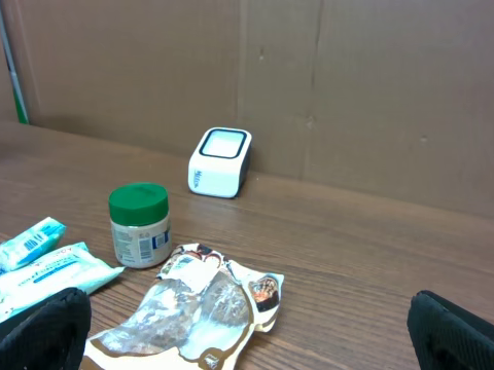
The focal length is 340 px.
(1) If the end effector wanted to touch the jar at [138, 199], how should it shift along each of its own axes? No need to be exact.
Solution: 13 cm left, 10 cm down, 26 cm forward.
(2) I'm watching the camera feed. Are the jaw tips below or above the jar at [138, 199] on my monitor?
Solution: Below.
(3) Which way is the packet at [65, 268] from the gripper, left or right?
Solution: Left.
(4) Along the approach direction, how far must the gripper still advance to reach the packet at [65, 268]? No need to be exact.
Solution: Approximately 20 cm.
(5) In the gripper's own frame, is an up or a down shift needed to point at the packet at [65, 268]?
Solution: Down.
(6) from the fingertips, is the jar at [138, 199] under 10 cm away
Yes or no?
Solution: No.
